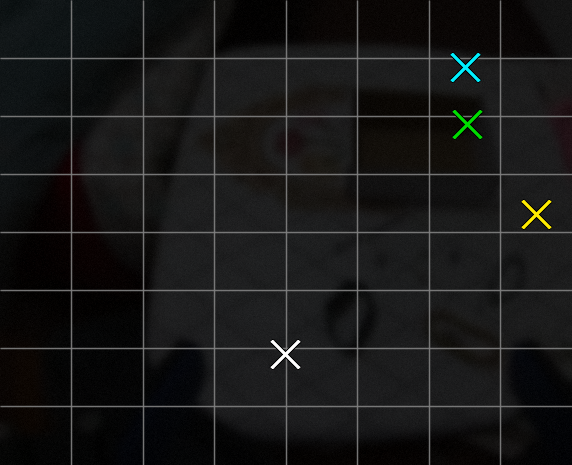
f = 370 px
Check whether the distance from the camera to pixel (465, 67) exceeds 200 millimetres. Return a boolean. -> true
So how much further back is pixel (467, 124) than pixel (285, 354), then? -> Looks like 63 millimetres.
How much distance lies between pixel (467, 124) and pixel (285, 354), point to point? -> Best guess: 379 millimetres.
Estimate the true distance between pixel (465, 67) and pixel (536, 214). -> Around 280 millimetres.
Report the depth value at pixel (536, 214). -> I'd estimate 403 millimetres.
